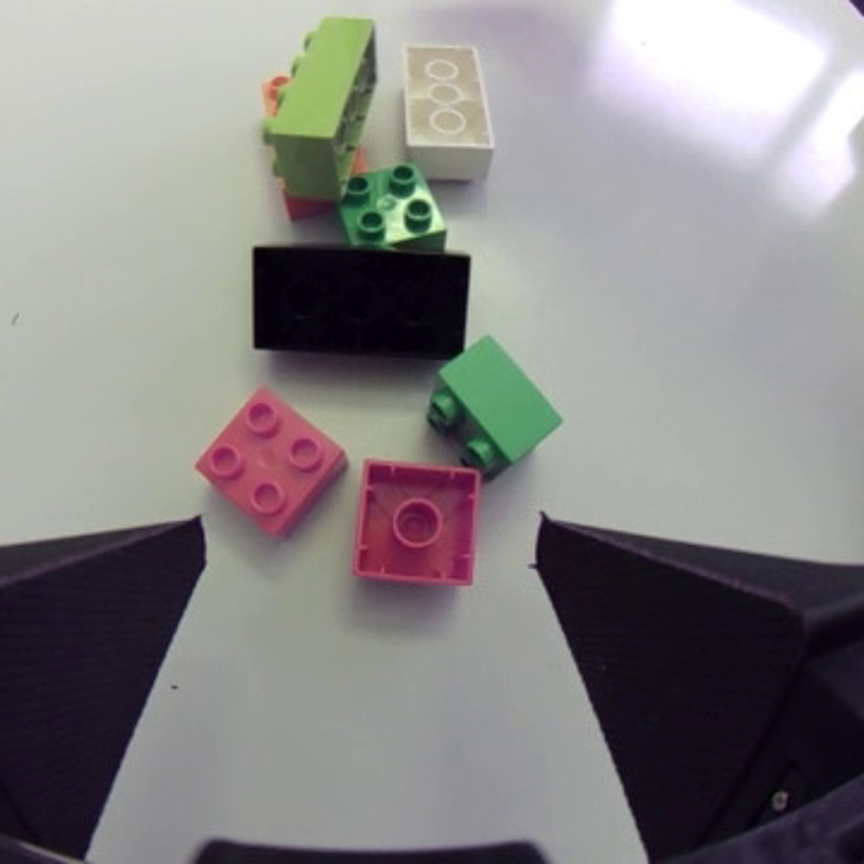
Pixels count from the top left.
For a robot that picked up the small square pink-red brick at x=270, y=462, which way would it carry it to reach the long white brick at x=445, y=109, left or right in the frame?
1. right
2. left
1.
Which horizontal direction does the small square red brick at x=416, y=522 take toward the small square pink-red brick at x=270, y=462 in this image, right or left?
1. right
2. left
2.
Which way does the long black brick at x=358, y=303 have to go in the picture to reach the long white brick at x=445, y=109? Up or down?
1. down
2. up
2.
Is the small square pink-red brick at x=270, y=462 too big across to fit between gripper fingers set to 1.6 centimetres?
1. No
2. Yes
2.
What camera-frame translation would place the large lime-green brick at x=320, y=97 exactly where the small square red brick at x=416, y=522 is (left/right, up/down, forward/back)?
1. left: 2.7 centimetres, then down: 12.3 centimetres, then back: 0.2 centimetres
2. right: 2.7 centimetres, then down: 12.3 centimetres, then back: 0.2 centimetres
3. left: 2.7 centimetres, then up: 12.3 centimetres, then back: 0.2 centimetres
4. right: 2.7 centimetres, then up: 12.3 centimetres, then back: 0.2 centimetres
2.
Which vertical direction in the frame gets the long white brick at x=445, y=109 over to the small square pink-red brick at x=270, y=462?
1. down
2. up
1.
